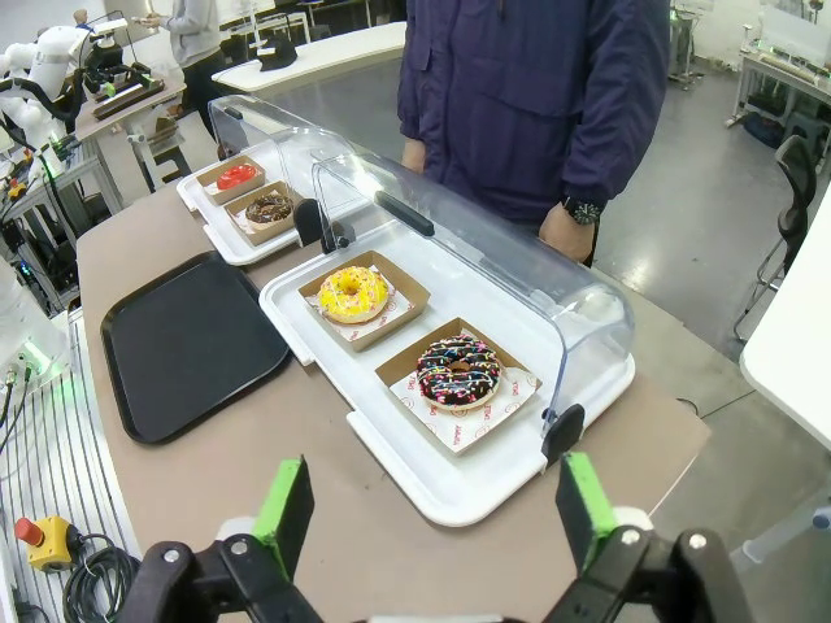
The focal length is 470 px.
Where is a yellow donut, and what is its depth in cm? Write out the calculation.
Pixel: (353, 292)
Edges: (318, 295), (387, 295)
Size in the image = 387 - 318 = 69 px
Real size ≈ 9.3 cm
Distance = focal length · real size / size in the image = 470 · 9.3 / 69 = 63.3 cm
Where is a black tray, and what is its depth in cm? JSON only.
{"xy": [191, 340], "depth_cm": 64.3}
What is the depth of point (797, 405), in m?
0.429
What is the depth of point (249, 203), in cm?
87.2
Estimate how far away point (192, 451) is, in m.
0.510
